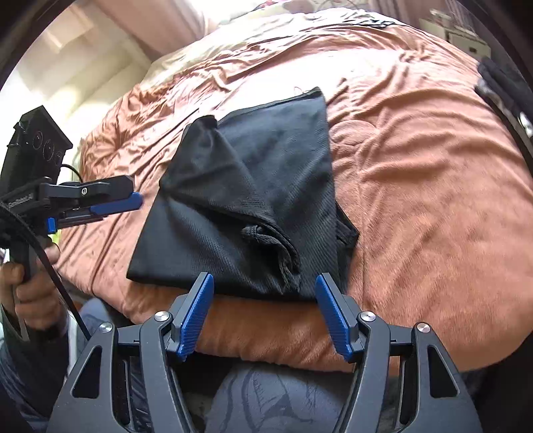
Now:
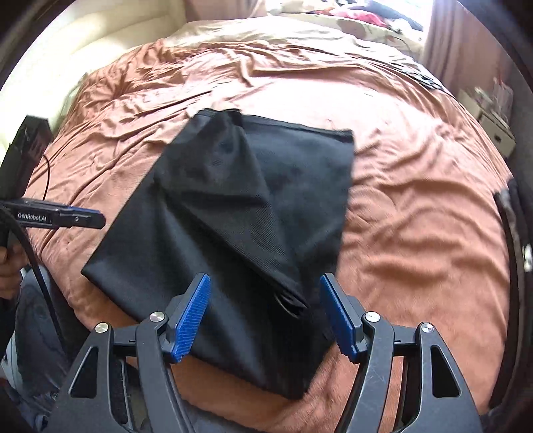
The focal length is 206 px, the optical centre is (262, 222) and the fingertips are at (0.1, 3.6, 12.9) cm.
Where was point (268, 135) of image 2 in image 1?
[250, 119]
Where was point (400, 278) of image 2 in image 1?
[400, 177]
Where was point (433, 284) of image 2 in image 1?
[437, 174]
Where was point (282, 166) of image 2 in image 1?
[269, 133]
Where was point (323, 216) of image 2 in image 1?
[311, 152]
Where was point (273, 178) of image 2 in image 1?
[264, 143]
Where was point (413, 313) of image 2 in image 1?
[427, 204]
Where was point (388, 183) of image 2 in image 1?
[362, 111]
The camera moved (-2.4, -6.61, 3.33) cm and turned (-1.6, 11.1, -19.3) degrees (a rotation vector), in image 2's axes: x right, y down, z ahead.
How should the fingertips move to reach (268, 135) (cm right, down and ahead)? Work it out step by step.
Match in image 1: (250, 119)
Lens distortion: too large to triangulate
Depth ≈ 26.0 cm
Right of the camera ≈ 0.8 cm
Down from the camera ≈ -11.7 cm
From the fingertips = (right, down, depth) - fingertips = (0.8, -11.7, 26.0) - (0.1, 3.6, 12.9) = (0.7, -15.3, 13.1) cm
Would closing now pinch that exact spot? no
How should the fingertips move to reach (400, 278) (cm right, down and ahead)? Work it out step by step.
Match in image 1: (400, 177)
Lens distortion: too large to triangulate
Depth ≈ 17.7 cm
Right of the camera ≈ 14.7 cm
Down from the camera ≈ 5.9 cm
From the fingertips = (right, down, depth) - fingertips = (14.7, 5.9, 17.7) - (0.1, 3.6, 12.9) = (14.6, 2.3, 4.8) cm
Would closing now pinch that exact spot? no
